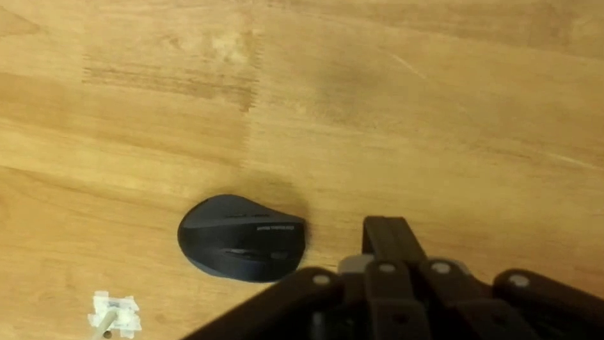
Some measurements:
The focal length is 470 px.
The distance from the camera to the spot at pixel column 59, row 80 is 37 cm.
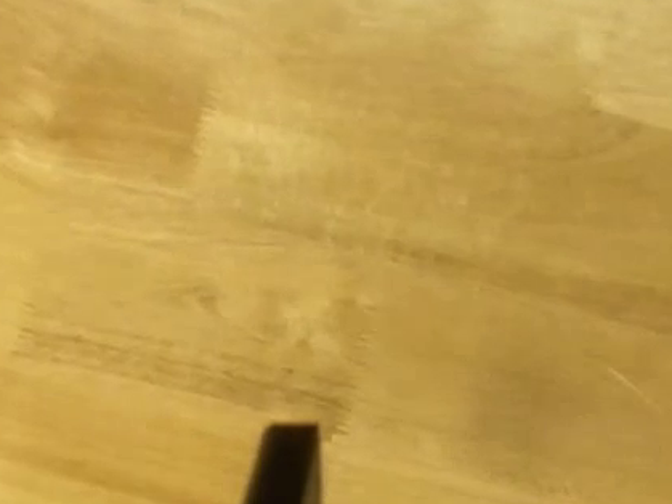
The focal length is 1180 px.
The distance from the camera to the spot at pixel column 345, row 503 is 48 cm.
